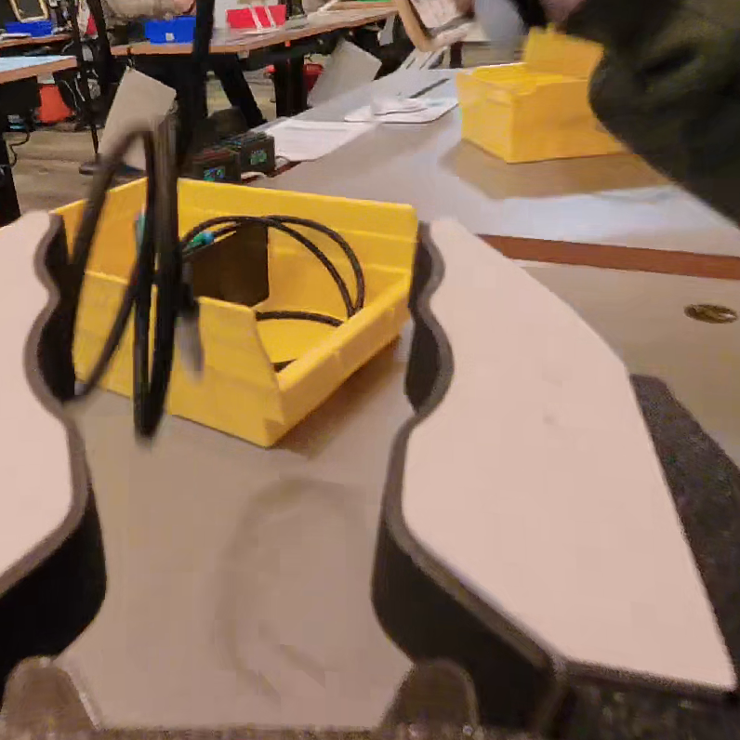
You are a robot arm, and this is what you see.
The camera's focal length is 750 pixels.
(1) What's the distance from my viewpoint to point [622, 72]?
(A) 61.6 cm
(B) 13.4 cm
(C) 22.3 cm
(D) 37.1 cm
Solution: (D)
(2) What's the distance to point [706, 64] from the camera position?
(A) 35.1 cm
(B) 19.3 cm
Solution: (A)
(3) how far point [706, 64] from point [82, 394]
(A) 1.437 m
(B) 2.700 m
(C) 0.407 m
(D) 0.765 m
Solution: (C)
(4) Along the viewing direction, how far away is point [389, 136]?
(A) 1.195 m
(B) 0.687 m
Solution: (A)
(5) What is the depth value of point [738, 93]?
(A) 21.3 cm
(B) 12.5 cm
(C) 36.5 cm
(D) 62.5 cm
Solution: (C)
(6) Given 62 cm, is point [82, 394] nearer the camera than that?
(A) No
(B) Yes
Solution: (B)
